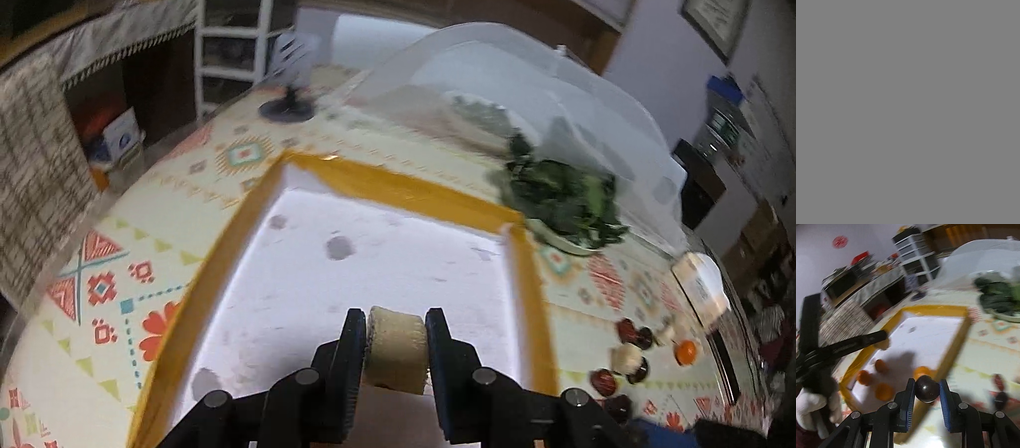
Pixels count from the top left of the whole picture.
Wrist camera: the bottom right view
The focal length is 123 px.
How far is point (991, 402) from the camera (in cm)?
15.6
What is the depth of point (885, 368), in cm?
26.8
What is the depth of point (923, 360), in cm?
25.9
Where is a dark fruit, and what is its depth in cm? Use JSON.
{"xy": [927, 388], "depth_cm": 11.1}
